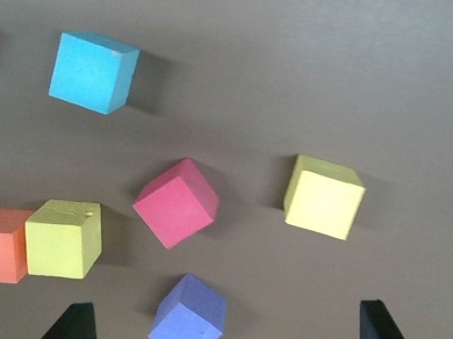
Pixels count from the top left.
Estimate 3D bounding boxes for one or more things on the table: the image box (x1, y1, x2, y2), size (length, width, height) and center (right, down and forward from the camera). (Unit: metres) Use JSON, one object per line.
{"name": "blue cube", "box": [49, 31, 141, 115], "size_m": [0.067, 0.066, 0.058], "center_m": [-0.124, -0.099, 0.448]}
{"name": "yellow cube", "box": [283, 156, 366, 240], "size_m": [0.070, 0.065, 0.057], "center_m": [0.098, 0.023, 0.468]}
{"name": "pink cube", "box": [134, 158, 220, 248], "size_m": [0.066, 0.065, 0.059], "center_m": [-0.049, 0.029, 0.483]}
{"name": "yellow cube", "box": [26, 200, 102, 279], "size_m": [0.066, 0.064, 0.061], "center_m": [-0.171, 0.071, 0.509]}

